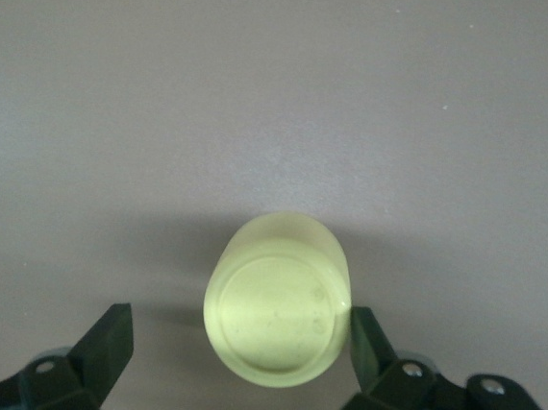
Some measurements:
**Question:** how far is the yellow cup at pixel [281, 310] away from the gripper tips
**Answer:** Roughly 1.3 inches

